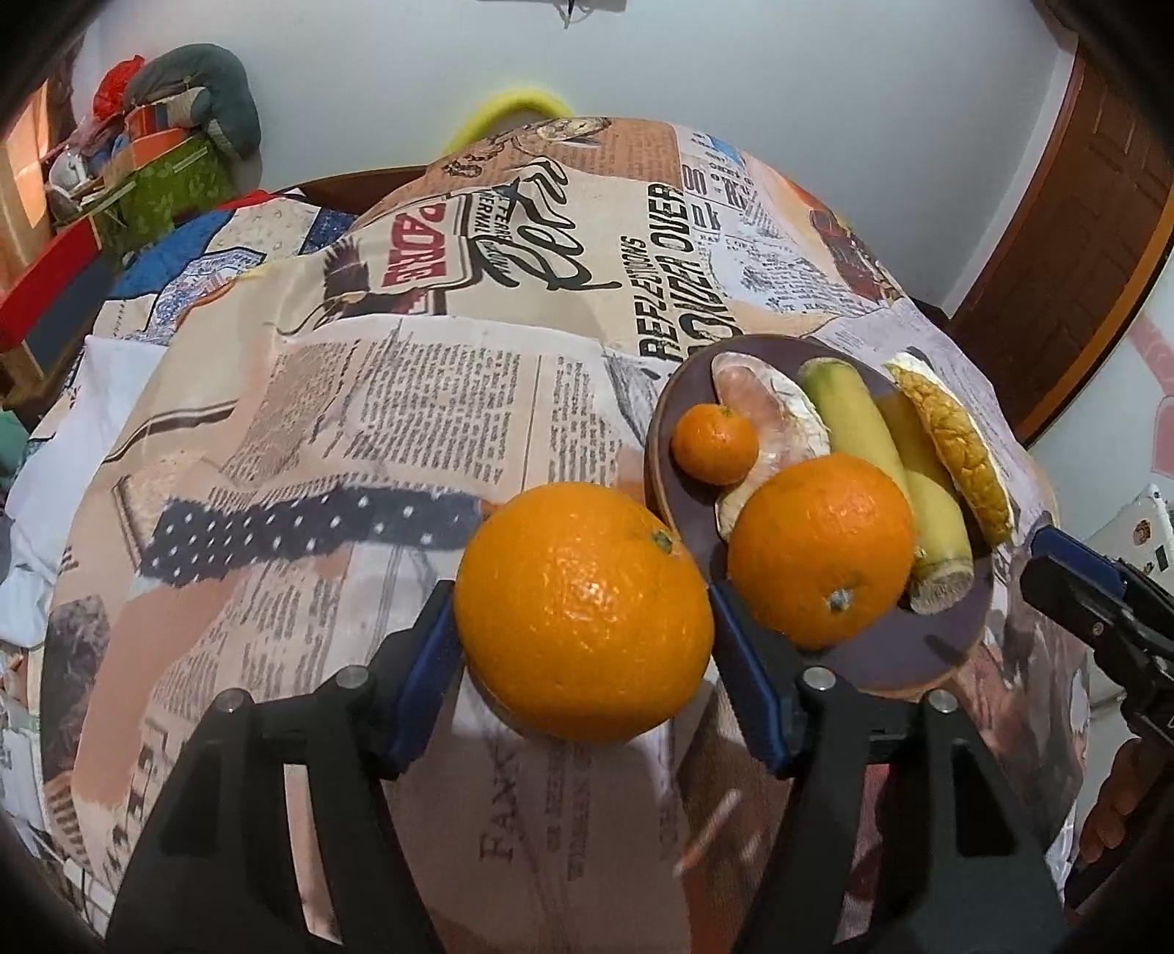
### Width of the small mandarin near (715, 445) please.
Approximately 3.4 centimeters.

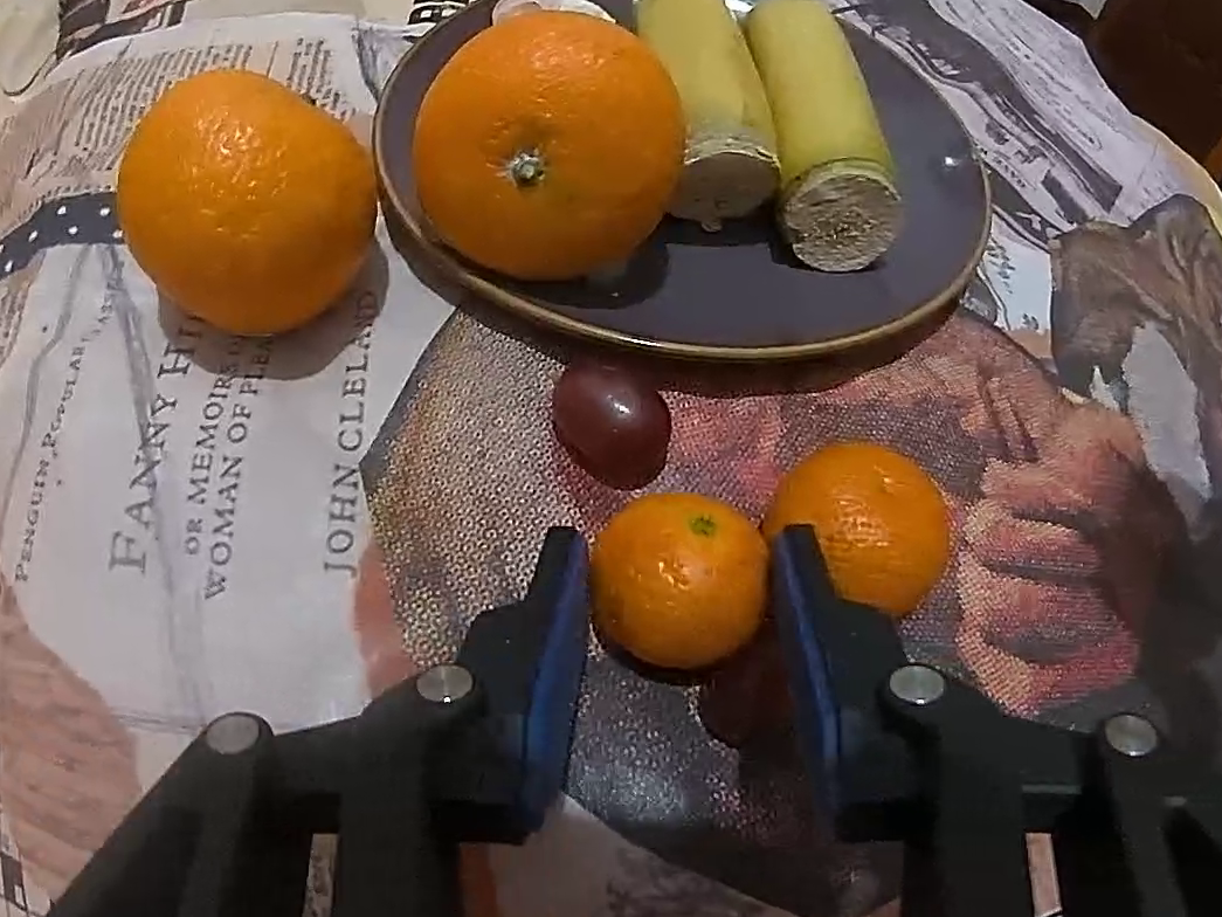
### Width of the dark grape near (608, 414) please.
Approximately 2.6 centimeters.

